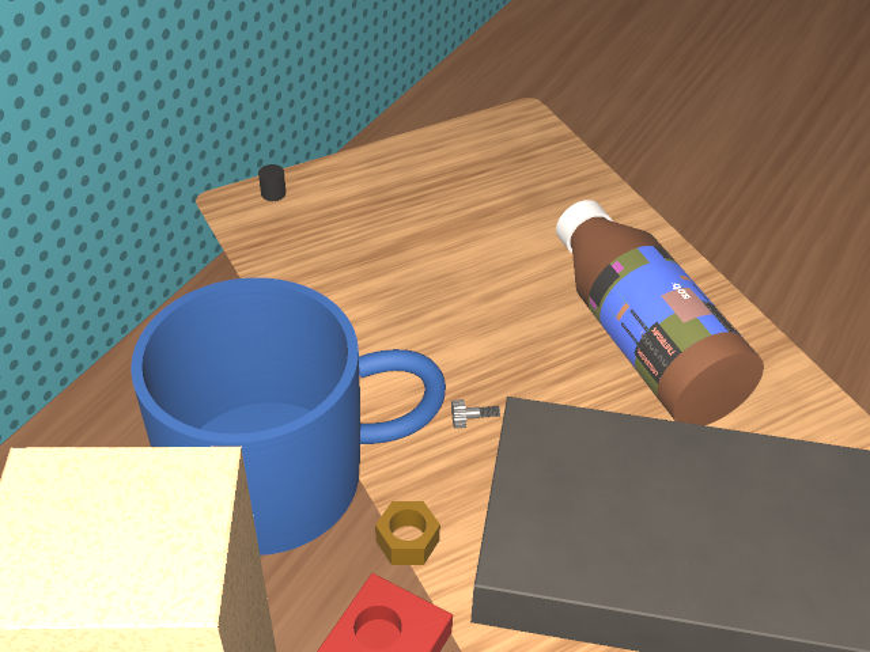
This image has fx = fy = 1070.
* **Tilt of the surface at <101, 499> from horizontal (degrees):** 0°
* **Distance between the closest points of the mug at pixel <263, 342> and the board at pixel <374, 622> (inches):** 1.5 inches
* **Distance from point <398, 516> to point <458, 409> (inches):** 2.7 inches
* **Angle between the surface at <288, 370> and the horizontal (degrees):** 88°
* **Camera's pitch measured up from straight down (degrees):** 44°
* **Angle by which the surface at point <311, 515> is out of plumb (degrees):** 2°
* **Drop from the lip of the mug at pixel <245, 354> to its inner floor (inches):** 3.2 inches
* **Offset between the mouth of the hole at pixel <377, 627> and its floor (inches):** 0.5 inches
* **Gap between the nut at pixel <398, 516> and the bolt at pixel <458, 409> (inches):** 2.1 inches
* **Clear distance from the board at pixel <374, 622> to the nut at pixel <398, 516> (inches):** 0.6 inches
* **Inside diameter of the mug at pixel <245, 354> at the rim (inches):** 3.5 inches
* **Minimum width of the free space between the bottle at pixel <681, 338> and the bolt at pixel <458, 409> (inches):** 2.9 inches
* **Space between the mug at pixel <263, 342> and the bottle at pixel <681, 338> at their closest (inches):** 4.2 inches
